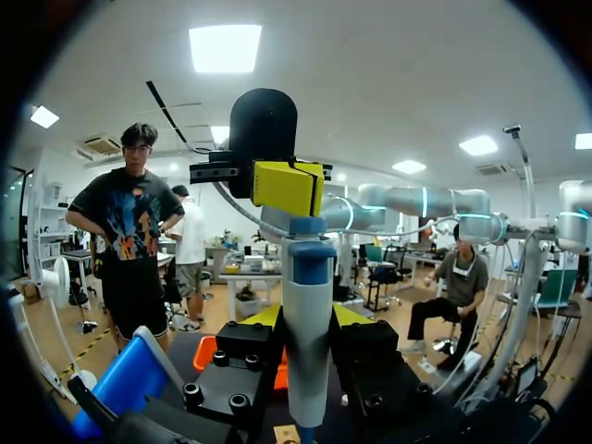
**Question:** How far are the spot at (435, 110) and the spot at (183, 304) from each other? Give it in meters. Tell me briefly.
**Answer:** About 4.26 m.

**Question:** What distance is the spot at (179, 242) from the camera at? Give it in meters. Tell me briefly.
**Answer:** Depth: 1.70 m.

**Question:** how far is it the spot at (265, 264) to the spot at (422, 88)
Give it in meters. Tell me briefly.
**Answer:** 2.46 m or so.

